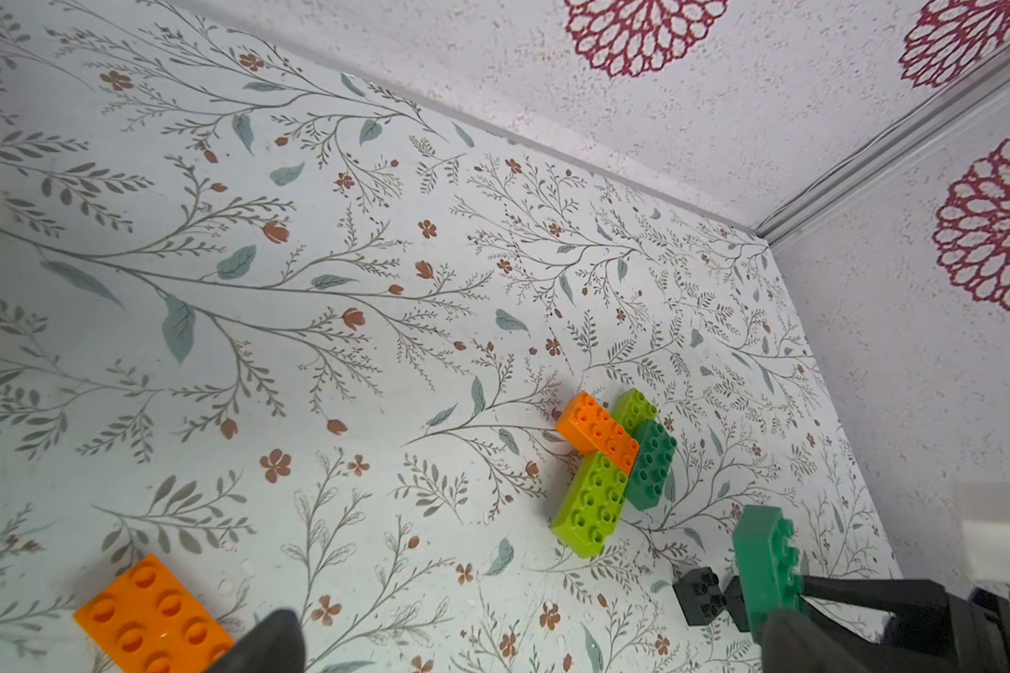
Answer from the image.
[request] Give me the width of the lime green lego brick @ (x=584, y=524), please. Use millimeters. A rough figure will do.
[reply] 39 millimetres
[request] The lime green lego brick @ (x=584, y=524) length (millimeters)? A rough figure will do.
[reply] 66 millimetres
